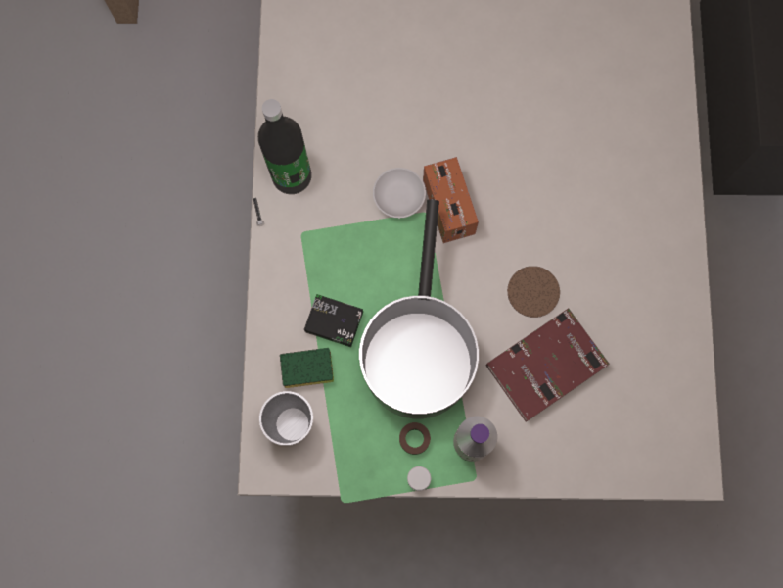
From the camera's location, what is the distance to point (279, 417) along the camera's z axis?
1698mm

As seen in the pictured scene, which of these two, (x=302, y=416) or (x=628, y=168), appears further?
(x=628, y=168)

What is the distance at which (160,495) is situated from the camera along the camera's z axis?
2327 millimetres

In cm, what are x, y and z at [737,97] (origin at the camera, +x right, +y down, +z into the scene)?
(83.7, -47.5, 232.0)

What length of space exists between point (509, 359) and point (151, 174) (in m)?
1.25

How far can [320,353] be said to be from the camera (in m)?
1.70

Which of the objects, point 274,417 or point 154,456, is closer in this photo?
point 274,417

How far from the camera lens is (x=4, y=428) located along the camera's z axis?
2.37 m

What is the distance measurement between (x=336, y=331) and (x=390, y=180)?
12.11 inches

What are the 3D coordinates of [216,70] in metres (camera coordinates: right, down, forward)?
(-0.472, -0.604, 2.590)

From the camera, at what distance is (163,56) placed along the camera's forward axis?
2601 mm

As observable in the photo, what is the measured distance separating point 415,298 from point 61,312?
1.19 metres

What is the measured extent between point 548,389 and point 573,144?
0.48 metres

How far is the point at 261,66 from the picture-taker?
1.86m

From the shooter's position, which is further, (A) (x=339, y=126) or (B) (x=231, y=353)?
(B) (x=231, y=353)

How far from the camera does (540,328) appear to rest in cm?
171.0

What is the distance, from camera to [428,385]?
5.608 feet
